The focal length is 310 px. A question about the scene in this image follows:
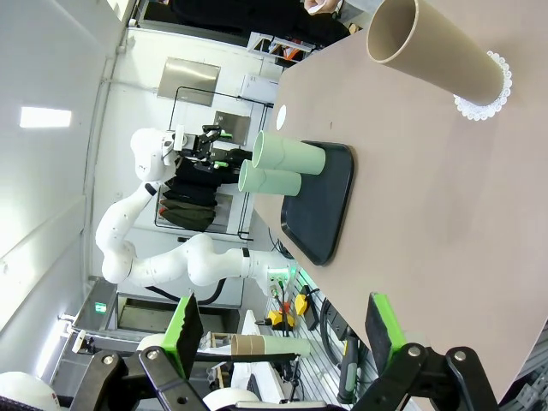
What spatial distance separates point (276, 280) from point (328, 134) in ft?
2.070

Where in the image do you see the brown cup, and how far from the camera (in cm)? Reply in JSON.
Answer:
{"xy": [432, 51], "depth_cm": 23.4}

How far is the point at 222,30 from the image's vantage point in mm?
2413

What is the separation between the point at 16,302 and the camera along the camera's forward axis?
1.999 meters

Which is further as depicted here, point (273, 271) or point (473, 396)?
point (273, 271)

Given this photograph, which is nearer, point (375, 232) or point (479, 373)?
point (479, 373)

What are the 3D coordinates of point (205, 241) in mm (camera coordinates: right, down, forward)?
(-265, 101, 1136)

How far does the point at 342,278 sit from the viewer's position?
0.573 meters

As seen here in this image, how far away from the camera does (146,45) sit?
3.732m

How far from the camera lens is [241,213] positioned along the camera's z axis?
466.7cm

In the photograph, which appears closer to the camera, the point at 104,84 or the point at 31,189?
the point at 31,189

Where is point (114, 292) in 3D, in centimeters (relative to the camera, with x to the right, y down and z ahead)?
(-268.7, 128.9, 456.9)

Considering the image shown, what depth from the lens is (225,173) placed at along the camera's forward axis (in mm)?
4226

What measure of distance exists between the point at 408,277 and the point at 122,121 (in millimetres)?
4471

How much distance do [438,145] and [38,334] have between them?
3.791 meters

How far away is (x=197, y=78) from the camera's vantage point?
401.7 centimetres

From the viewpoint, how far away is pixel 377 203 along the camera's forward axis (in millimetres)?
507

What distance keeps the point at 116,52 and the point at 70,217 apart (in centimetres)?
237.6
